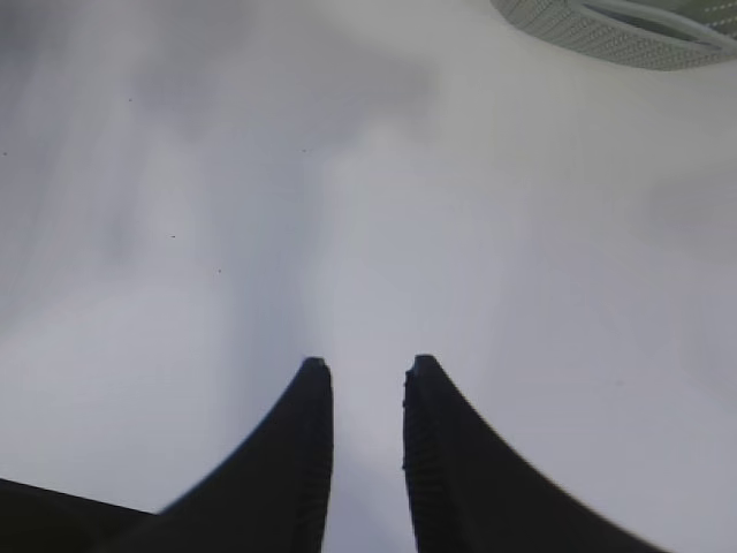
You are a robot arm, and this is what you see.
Find the distance between the spot at pixel (133, 219) and the camera. (Unit: cm)
Around 33.4 cm

how far between the spot at pixel (337, 457) and the spot at pixel (156, 514)
(Unit: cm)
Around 11.4 cm

Please compute the straight-line distance between the spot at pixel (507, 209) and the spot at pixel (523, 183). (Unit: cm)
Around 1.8 cm

Give me the range from the camera to the spot at pixel (156, 514). (Unit: cm)
Around 34.4 cm

I'd like the distance from the camera to the spot at pixel (123, 210). (Unit: cm)
Around 33.3 cm

If you stretched a string from the spot at pixel (616, 273) straight to the spot at pixel (123, 210), how long would it be? (Unit: cm)
Around 29.7 cm

What's the camera depth reading for the spot at pixel (616, 273)? (Unit: cm)
Around 34.7 cm

